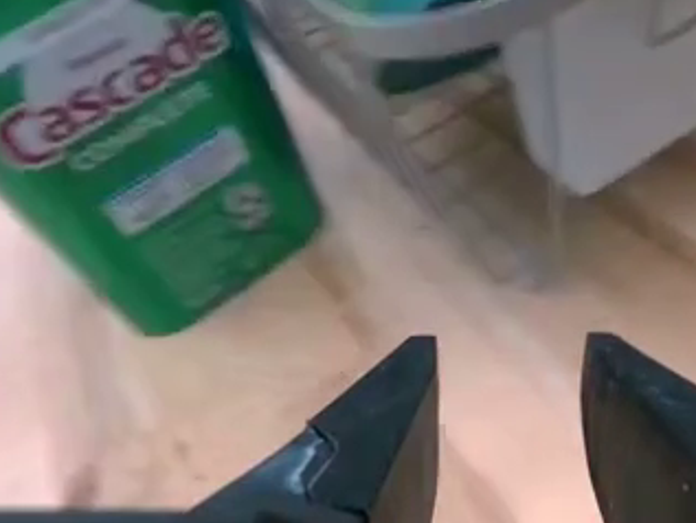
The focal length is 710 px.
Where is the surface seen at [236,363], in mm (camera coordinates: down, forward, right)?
(43, 313, -46)

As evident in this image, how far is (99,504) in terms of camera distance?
284 mm

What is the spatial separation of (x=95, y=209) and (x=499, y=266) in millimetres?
162

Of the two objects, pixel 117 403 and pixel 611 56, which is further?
pixel 117 403

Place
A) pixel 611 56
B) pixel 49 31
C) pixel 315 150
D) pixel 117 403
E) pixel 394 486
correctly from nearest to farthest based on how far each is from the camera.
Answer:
1. pixel 394 486
2. pixel 611 56
3. pixel 49 31
4. pixel 117 403
5. pixel 315 150

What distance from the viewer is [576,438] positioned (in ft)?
0.759

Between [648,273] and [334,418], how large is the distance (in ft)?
0.737

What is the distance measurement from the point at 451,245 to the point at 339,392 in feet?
0.275

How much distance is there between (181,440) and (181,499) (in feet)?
0.086

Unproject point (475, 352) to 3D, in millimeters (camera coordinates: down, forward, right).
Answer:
(35, 270, 50)

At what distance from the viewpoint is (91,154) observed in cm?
27.6

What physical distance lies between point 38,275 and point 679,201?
33.0 centimetres

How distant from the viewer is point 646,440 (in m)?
0.076

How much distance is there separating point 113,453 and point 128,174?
0.111 m

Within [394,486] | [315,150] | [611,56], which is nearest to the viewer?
[394,486]

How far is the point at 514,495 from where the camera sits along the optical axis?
22.6 cm

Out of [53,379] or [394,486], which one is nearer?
[394,486]

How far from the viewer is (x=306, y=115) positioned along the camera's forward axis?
1.424ft

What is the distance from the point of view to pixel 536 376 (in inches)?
10.00

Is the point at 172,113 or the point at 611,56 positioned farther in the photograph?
the point at 172,113

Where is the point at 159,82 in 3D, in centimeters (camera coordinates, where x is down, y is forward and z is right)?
(-6.6, 27.4, -6.9)

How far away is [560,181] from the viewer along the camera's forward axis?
0.230m

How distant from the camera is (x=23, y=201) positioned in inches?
11.03
